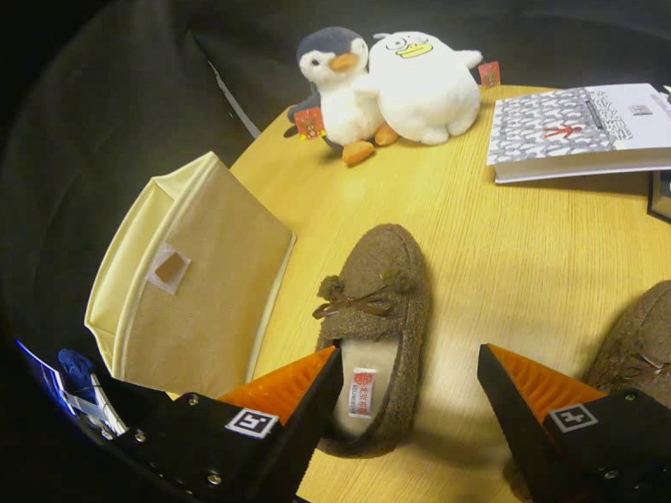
Q1. is the white plush duck at (423, 87) more distant from the lens than the round wooden bench at (540, 264)
(yes/no)
A1. Yes.

Q2. distance from camera to the plush penguin at (336, 87) (cm)? Answer in a sentence.
A2. The plush penguin at (336, 87) sits about 33.2 cm away.

Q3. What's the z-distance of the surface at (364, 102) from the camera (cm)? Answer in a sentence.
A3. Its depth is about 34.4 cm.

